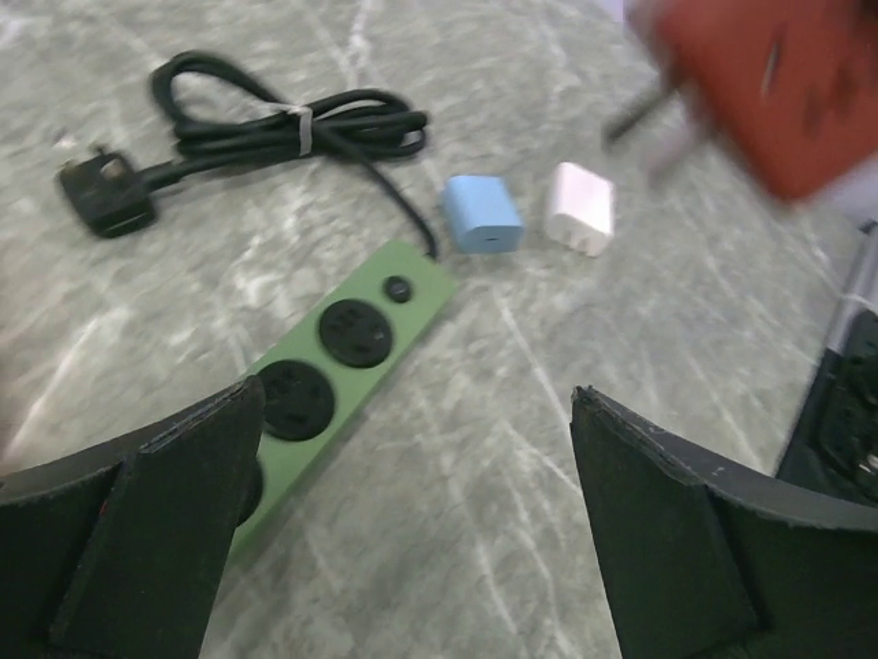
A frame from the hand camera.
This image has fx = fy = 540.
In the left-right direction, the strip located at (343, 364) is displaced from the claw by 4 cm to the left.
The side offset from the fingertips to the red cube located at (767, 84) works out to 7 cm to the right.
